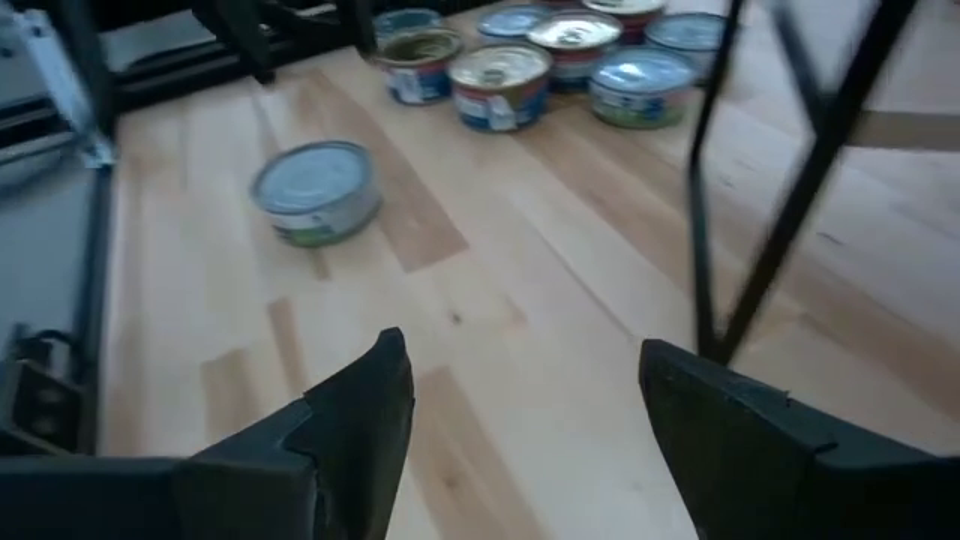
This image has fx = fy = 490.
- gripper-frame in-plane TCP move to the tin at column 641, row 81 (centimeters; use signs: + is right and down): [11, -6]
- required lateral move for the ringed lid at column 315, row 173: left
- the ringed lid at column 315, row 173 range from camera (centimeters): 34
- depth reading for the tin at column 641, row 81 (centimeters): 39
